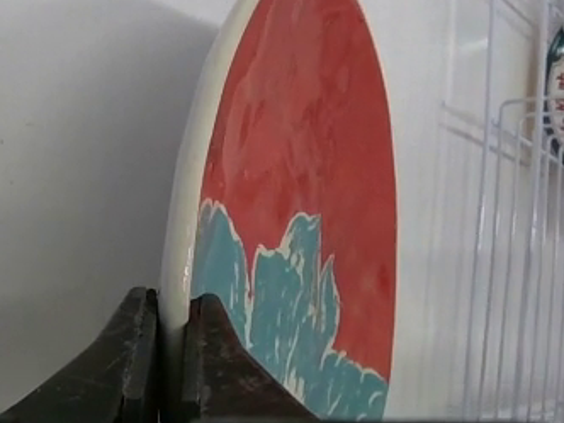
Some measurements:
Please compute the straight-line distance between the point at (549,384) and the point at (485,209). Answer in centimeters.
Just about 20.5 cm.
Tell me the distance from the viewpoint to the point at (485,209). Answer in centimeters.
Maybe 46.5 cm.
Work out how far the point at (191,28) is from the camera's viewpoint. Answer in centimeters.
Its depth is about 25.3 cm.
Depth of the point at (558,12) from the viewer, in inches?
Approximately 22.4 in.
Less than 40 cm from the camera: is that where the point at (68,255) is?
yes
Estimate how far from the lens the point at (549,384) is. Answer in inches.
Depth: 22.8 in.
